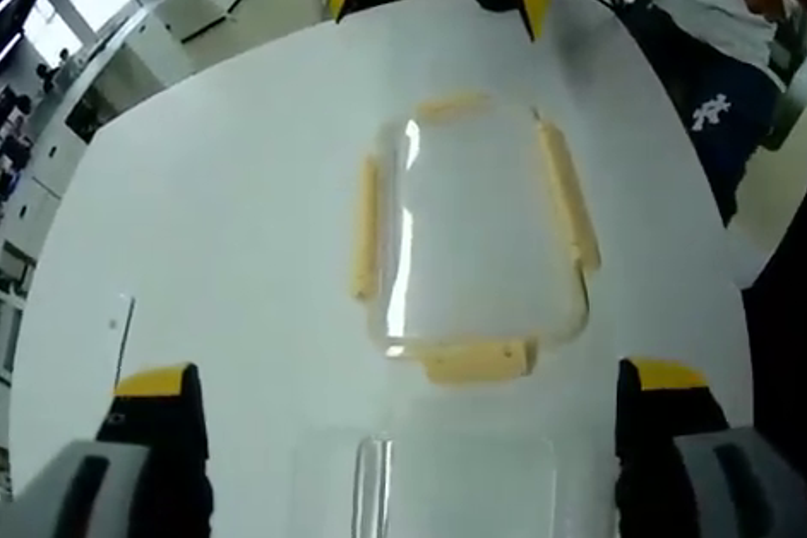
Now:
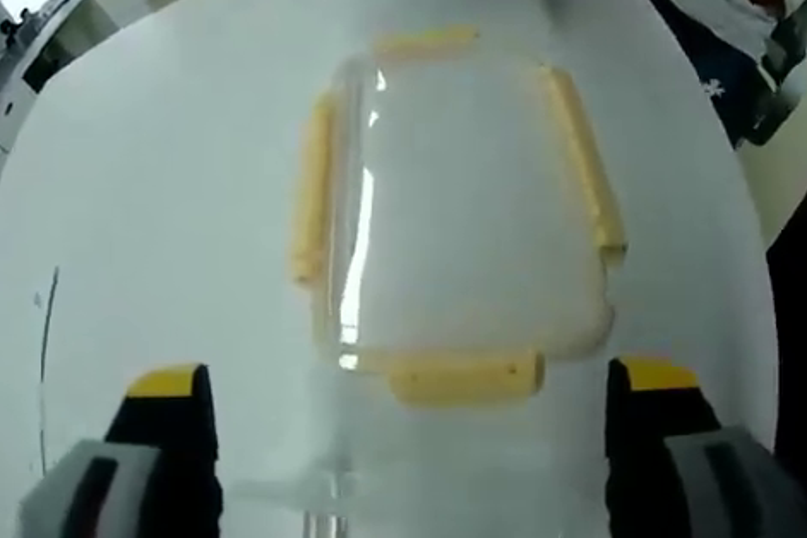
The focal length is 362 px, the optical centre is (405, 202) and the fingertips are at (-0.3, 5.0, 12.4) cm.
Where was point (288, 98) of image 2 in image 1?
[340, 155]
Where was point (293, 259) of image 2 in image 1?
[349, 280]
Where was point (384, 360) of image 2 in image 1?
[419, 349]
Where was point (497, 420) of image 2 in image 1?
[500, 393]
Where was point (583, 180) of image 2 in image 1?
[565, 213]
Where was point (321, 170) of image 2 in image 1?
[369, 214]
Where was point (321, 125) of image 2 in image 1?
[367, 180]
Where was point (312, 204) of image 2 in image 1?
[363, 240]
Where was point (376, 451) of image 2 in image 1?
[413, 420]
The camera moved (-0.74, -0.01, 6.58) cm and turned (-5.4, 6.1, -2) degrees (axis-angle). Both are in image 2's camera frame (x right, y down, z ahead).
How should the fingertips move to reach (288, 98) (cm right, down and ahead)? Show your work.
In image 1: (340, 155)
Lens distortion: too large to triangulate
Estimated depth ≈ 24.3 cm
Right of the camera ≈ -8.4 cm
Down from the camera ≈ -7.5 cm
From the fingertips = (right, down, depth) − fingertips = (-8.4, -7.5, 24.3) − (-0.3, 5.0, 12.4) = (-8.1, -12.5, 11.9) cm
If I closed now, would that point be between the fingertips? no
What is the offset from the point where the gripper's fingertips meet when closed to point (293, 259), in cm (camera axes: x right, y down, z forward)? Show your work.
In image 1: (349, 280)
Lens distortion: too large to triangulate
Estimated depth ≈ 18.3 cm
Right of the camera ≈ -5.9 cm
Down from the camera ≈ 3.0 cm
From the fingertips = (right, down, depth) − fingertips = (-5.9, 3.0, 18.3) − (-0.3, 5.0, 12.4) = (-5.6, -2.0, 5.9) cm
If I closed now, would that point be between the fingertips? no
